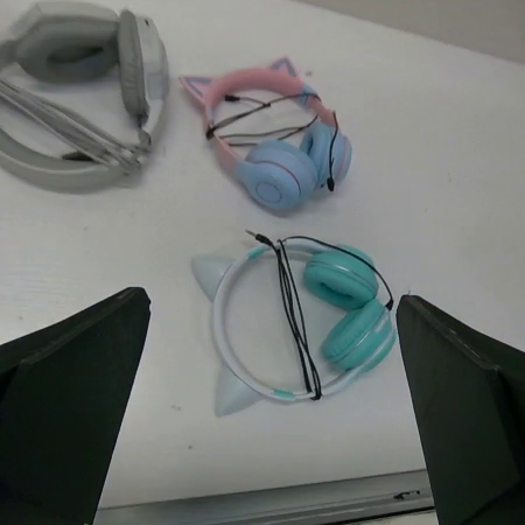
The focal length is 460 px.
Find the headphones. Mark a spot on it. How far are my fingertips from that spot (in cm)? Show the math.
Where the fingertips would meet: at (270, 300), depth ~ 14.9 cm
Headphones: at (62, 41), depth ~ 47.4 cm
Ahead = object depth - fingertip depth = 47.4 - 14.9 = 32.5 cm
Right of the fingertips ~ -23.1 cm
Down from the fingertips ~ -23.4 cm
Total distance = sqrt(ahead**2 + right**2 + down**2) = sqrt(32.5**2 + (-23.1)**2 + (-23.4)**2) = 46.2 cm
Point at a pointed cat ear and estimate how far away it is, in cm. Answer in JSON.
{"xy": [194, 84], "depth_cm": 57.0}
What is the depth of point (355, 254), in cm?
51.8
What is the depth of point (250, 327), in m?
0.517
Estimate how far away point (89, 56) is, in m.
0.520
